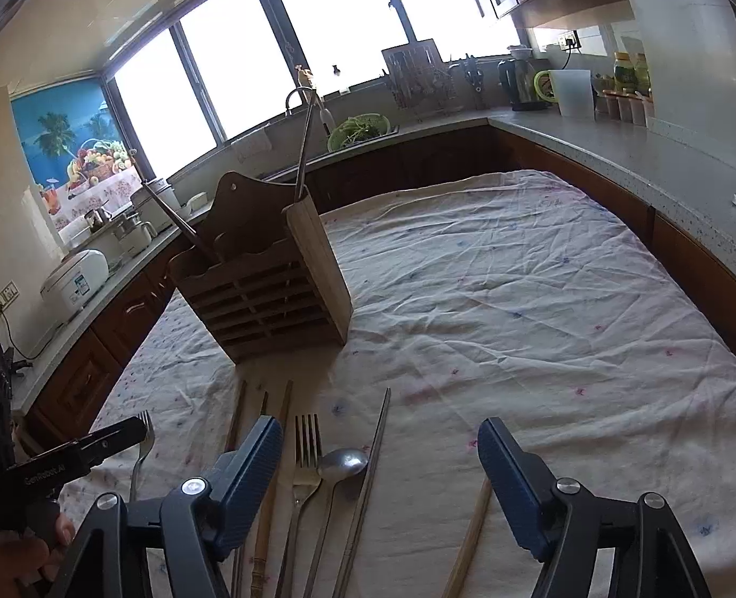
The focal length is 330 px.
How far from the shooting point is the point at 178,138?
1.833m

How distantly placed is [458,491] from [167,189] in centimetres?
204.8

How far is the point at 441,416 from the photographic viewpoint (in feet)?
0.695

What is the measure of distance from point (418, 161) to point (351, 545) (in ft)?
4.100

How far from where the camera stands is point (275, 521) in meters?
0.180

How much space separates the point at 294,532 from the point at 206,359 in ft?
0.900

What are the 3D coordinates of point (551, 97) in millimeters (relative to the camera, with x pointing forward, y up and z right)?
(741, 629, 539)

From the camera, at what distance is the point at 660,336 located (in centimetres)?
18.1

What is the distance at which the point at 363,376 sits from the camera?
0.268 metres

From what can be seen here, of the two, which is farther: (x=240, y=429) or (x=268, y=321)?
(x=268, y=321)

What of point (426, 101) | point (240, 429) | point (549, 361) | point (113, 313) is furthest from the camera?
point (426, 101)

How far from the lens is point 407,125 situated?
4.327 feet

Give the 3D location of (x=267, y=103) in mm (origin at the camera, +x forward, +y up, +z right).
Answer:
(1725, 1232, -626)

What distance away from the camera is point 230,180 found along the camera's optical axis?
296 mm

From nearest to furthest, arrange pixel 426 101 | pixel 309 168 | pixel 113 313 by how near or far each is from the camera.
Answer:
pixel 113 313 → pixel 309 168 → pixel 426 101

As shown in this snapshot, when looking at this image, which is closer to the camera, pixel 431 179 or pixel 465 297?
pixel 465 297

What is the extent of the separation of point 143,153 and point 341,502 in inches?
104.75

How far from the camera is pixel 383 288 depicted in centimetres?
36.9

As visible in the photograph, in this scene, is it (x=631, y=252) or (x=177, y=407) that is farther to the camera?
(x=177, y=407)

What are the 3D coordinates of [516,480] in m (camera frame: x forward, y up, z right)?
(0.073, -0.048, 0.040)

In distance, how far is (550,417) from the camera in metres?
0.177

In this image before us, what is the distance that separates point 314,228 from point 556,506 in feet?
0.925

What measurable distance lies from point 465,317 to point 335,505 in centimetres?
18.9
